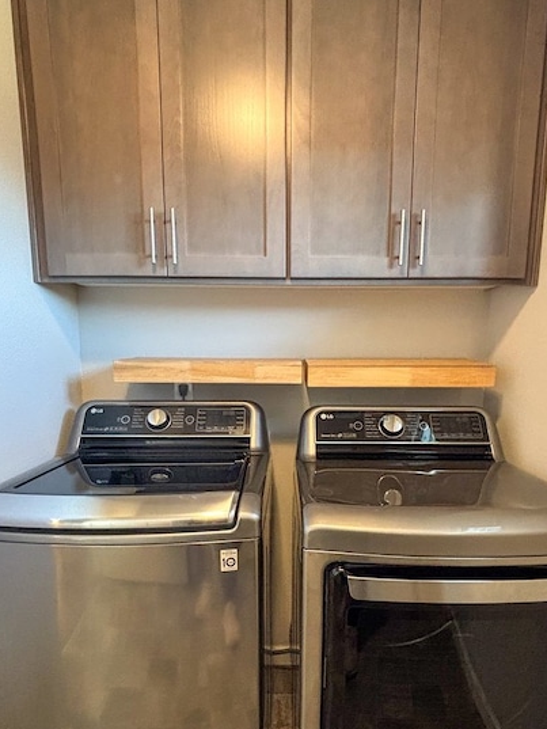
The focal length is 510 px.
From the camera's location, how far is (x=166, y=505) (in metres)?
1.08

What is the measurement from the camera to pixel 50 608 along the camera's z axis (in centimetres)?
108

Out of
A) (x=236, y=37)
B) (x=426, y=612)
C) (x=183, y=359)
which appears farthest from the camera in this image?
(x=183, y=359)

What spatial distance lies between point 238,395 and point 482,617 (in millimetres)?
1152

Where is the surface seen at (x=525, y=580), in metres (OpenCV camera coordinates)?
(0.53, 0.45, 1.00)

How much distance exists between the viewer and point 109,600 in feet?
3.50

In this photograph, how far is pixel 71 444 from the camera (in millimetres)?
1610

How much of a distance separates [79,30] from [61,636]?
1.56 meters

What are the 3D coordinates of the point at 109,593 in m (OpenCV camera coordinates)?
(-0.36, 0.51, 1.07)

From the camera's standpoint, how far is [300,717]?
1053 millimetres

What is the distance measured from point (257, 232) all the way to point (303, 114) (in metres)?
0.34

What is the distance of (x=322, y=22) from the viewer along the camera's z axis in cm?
150

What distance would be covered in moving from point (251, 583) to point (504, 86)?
1483 millimetres

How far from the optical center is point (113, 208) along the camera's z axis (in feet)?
5.08

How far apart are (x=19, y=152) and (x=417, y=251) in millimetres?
1150

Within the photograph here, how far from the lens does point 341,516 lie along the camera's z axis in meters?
1.04

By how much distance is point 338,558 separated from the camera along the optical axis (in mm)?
1019

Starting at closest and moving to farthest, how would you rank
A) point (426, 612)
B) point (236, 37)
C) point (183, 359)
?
point (426, 612)
point (236, 37)
point (183, 359)

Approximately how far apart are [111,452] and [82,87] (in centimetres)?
104

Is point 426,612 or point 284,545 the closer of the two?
point 426,612

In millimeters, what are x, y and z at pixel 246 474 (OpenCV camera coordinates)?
(-72, 301, 1332)

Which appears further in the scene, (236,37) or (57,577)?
(236,37)
